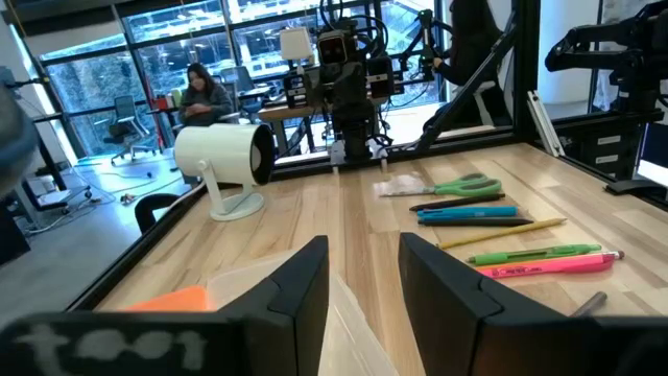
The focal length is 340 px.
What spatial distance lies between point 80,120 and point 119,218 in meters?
2.117

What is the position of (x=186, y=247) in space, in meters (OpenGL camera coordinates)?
(-0.242, -0.090, -0.543)

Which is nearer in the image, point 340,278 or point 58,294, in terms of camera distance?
point 340,278

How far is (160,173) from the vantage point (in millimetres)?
3928

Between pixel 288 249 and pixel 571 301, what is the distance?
336mm

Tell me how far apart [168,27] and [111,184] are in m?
1.982

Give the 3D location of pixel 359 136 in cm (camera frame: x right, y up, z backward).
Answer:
(5.0, 11.8, -72.6)

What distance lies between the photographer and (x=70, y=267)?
2348mm

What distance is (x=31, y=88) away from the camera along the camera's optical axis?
3.838 metres

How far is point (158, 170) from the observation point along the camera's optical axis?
159.63 inches

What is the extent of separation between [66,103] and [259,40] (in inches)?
102.72

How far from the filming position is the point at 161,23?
4.018m

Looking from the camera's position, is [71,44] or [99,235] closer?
[99,235]

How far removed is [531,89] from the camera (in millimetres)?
689

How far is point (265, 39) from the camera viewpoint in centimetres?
403.7

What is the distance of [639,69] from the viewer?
0.664 metres

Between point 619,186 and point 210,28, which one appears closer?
point 619,186

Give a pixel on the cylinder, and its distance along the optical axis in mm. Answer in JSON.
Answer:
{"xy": [223, 157], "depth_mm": 560}
